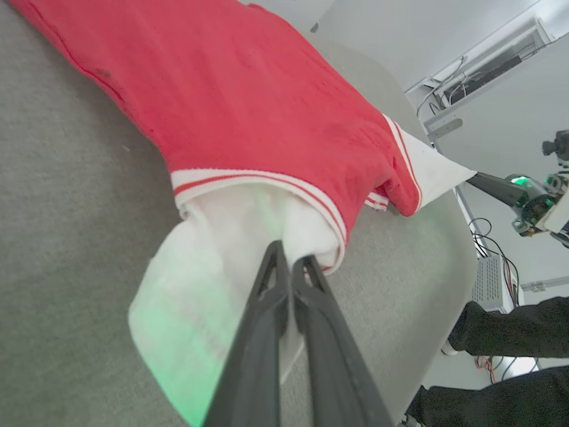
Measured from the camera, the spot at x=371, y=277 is 32.2 cm away.
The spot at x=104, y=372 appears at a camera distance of 15.5 cm.
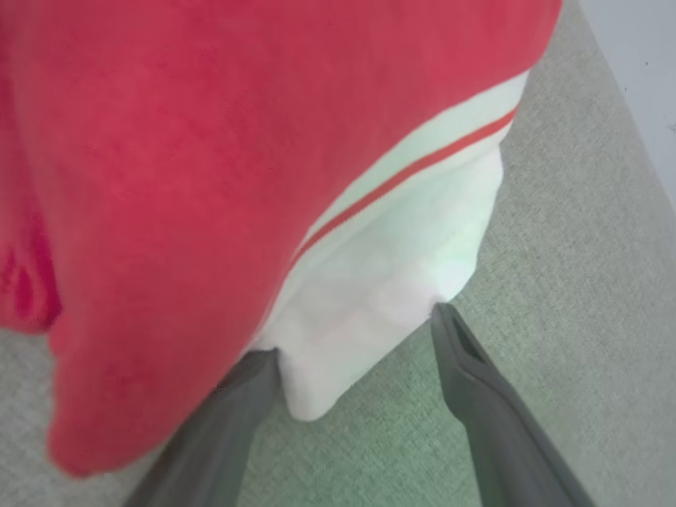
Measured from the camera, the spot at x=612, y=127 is 17.9 cm away.
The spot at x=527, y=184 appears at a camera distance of 15.1 cm.
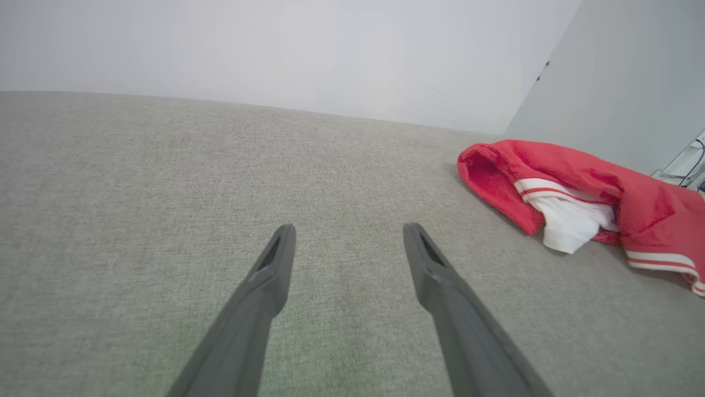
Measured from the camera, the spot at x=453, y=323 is 6.6 cm away.
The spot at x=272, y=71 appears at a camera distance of 49.2 cm.
